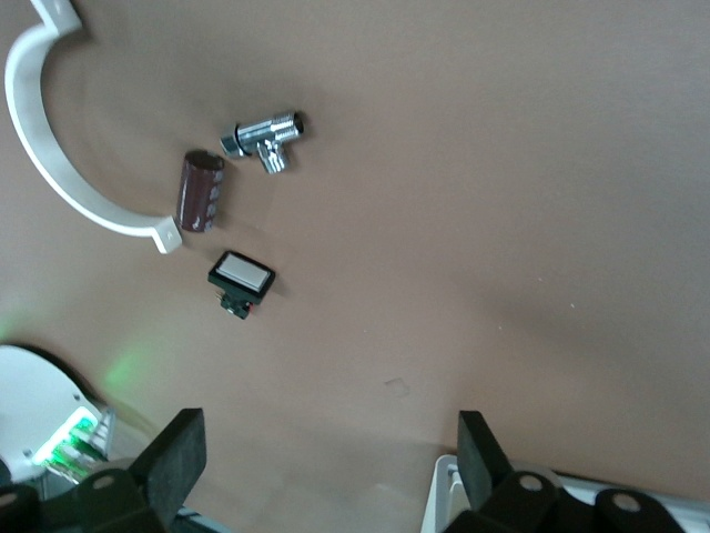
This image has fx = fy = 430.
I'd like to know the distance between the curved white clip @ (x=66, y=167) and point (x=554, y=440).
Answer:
They're about 20.5 in apart.
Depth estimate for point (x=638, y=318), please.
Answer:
Somewhere near 13.0 in.
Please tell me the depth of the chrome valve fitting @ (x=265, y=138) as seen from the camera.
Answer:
11.7 in or so.
